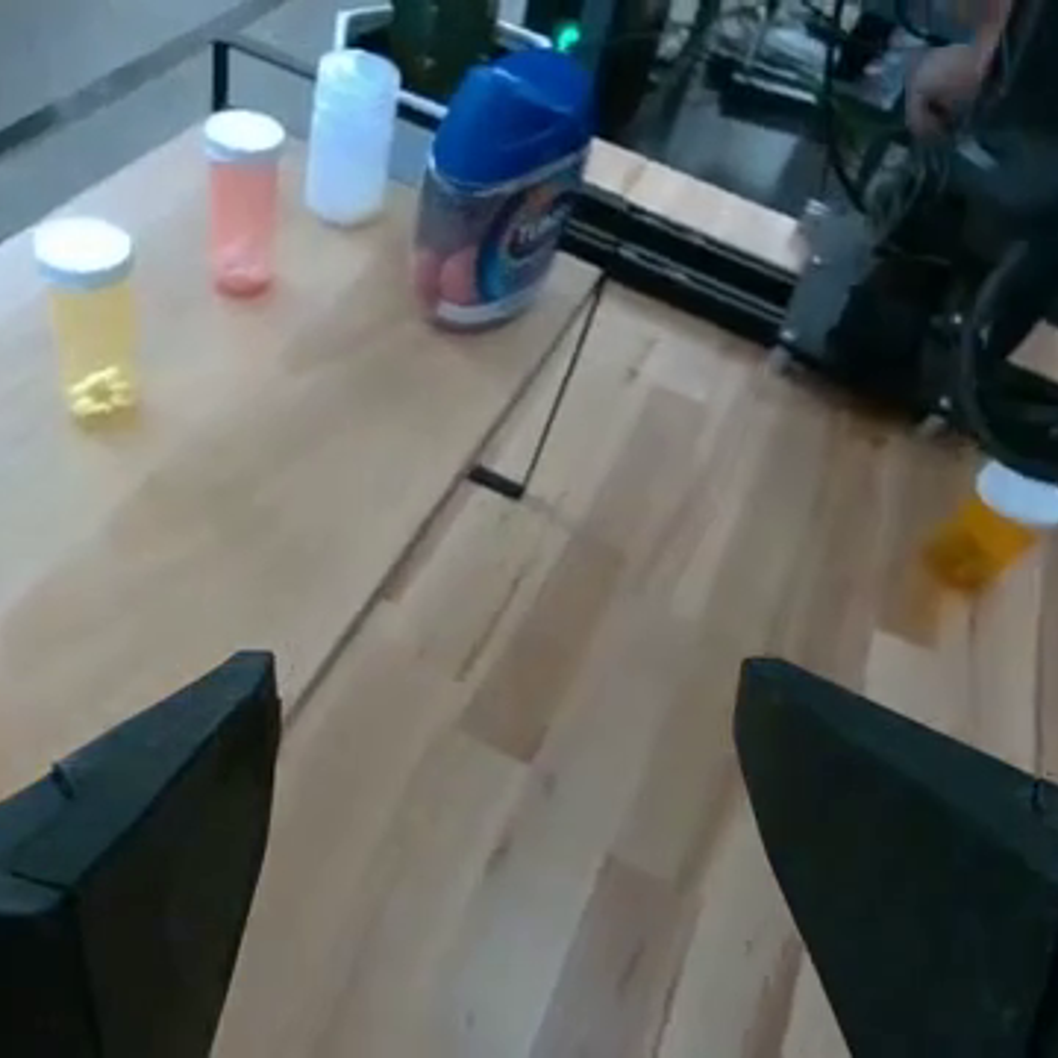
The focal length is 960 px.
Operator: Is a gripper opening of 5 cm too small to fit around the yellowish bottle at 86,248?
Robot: No.
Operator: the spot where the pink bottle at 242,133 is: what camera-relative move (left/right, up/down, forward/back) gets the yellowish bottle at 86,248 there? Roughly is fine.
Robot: Right: 3 cm, then up: 6 cm, then forward: 6 cm.
